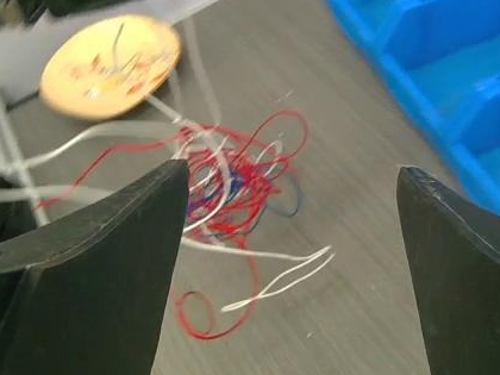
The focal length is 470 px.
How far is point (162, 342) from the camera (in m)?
0.45
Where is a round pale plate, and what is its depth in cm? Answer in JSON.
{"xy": [85, 85], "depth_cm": 67.0}
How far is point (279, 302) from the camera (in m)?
0.47
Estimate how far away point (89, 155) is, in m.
0.60
